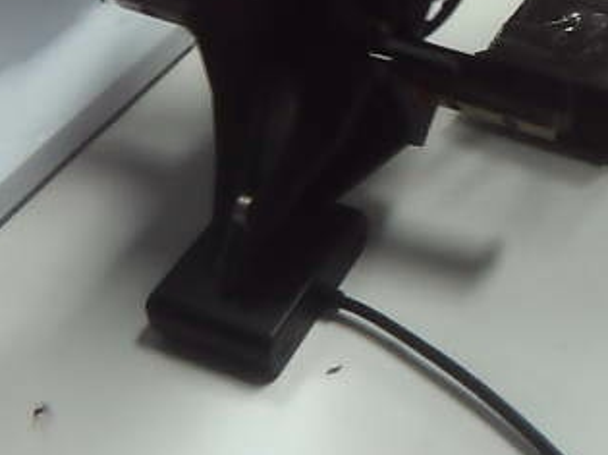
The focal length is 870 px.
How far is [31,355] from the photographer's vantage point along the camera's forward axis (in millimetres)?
327

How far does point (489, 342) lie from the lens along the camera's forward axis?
0.30m

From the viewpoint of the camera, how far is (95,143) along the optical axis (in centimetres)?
41.0

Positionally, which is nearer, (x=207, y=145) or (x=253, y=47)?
(x=253, y=47)

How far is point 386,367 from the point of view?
296 mm

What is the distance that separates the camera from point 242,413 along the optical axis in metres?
0.29

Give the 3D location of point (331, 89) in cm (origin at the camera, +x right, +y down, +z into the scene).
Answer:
(0.9, -4.3, 28.3)

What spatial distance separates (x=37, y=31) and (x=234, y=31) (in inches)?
6.74

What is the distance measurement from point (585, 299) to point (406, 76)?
10.3 cm

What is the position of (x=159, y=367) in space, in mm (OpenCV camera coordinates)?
(-51, 50, 313)

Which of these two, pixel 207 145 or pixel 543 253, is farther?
pixel 207 145

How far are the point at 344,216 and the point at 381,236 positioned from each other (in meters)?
0.02

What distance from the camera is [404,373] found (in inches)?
11.53

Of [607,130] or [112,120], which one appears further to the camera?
[112,120]

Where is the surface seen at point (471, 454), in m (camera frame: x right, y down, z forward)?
(0.053, 0.071, 0.267)

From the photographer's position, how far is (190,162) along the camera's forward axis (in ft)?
1.28

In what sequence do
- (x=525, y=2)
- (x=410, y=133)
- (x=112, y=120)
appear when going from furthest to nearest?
1. (x=112, y=120)
2. (x=525, y=2)
3. (x=410, y=133)

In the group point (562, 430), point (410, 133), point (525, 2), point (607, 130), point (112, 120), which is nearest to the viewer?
point (562, 430)

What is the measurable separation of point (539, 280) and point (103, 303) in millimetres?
164

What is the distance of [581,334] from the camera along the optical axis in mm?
294

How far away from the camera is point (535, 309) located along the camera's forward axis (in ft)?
1.00

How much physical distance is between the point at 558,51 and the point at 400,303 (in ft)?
0.41

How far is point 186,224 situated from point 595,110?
171 millimetres
